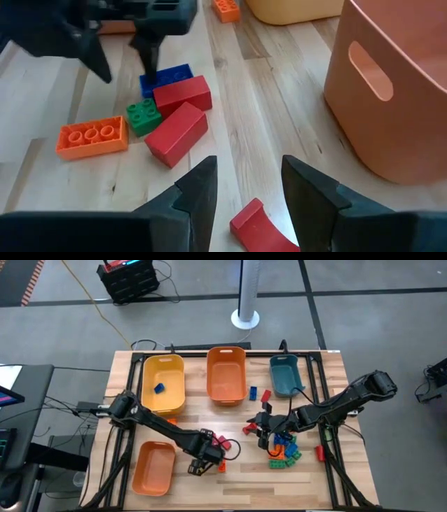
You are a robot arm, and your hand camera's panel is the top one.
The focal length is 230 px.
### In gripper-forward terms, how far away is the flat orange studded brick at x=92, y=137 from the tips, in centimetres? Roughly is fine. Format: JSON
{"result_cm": 12}

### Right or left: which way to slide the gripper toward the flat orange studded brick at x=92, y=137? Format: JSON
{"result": "left"}

